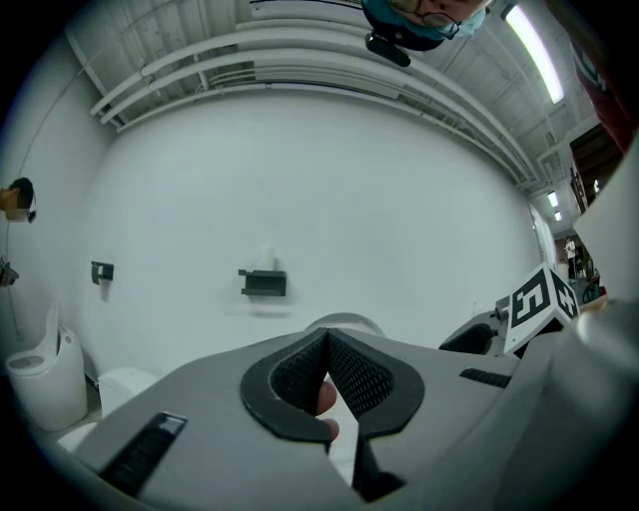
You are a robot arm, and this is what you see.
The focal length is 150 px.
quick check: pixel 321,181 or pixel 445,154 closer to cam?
pixel 321,181

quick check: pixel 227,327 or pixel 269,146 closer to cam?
pixel 227,327

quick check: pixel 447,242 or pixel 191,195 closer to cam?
pixel 191,195

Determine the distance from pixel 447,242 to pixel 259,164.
~117.7cm

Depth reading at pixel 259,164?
~68.7cm

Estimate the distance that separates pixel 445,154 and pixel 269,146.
~149.6cm

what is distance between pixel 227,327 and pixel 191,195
~67.5cm

